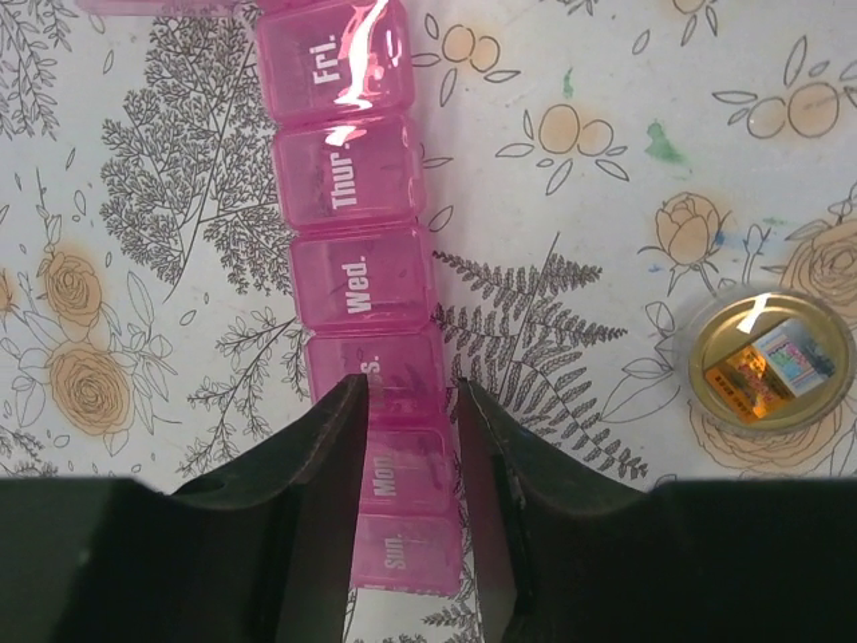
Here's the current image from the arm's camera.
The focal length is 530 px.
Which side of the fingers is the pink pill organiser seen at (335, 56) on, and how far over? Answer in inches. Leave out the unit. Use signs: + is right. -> -0.8
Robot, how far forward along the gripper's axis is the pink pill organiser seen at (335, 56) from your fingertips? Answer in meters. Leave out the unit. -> 0.053
